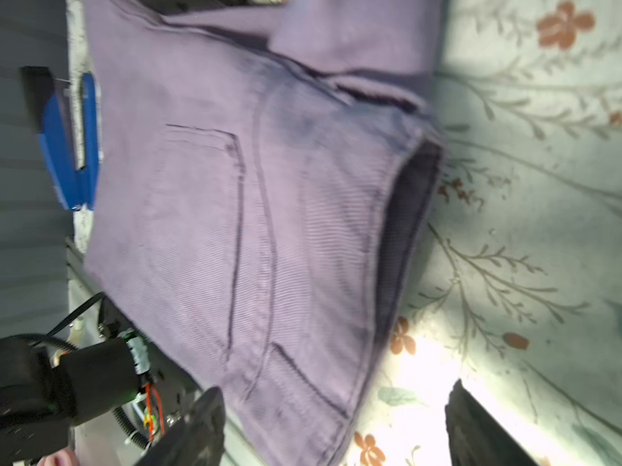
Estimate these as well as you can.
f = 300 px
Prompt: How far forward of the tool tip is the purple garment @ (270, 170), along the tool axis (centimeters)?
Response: 5.3 centimeters

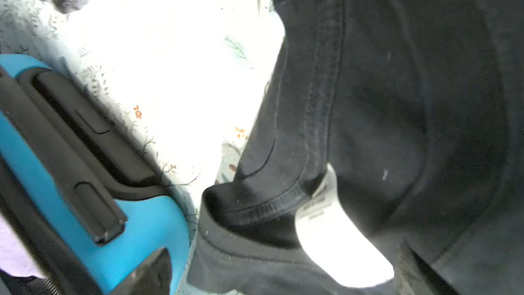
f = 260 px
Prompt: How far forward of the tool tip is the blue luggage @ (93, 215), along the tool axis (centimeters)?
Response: 8.1 centimeters

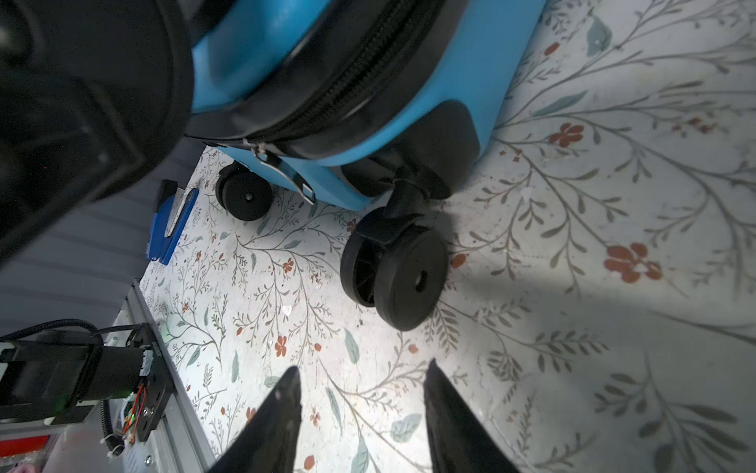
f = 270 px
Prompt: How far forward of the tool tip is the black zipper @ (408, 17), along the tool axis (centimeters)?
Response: 4.1 centimeters

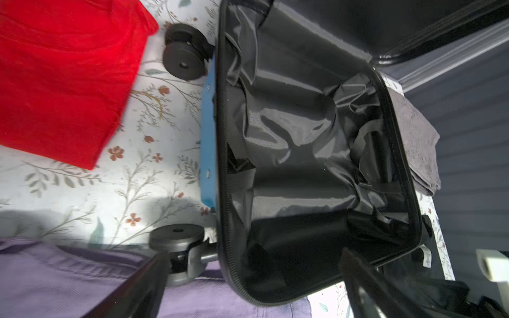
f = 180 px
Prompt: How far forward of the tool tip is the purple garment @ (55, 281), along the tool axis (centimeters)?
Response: 3.5 centimeters

